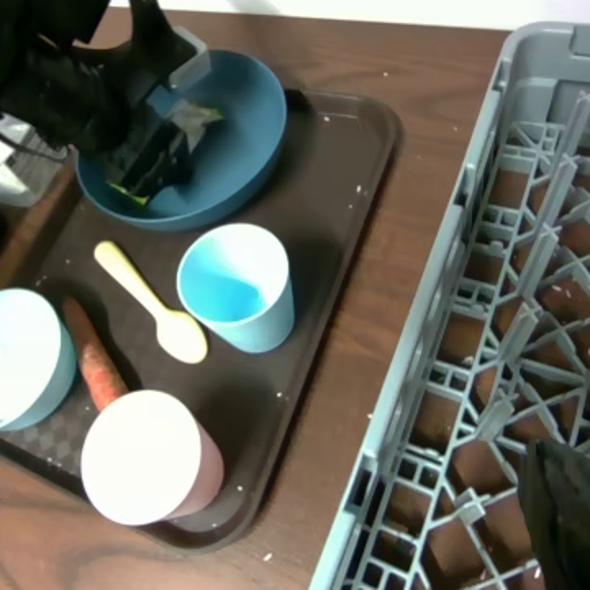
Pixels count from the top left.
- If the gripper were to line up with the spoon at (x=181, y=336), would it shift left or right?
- left
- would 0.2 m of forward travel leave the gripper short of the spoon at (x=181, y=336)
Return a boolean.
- true
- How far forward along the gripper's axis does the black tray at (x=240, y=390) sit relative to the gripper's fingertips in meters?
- 0.266 m
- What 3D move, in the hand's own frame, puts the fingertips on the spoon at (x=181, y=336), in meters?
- left 0.056 m; down 0.140 m; forward 0.305 m
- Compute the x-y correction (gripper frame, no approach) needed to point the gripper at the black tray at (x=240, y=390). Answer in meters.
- left 0.007 m; down 0.165 m
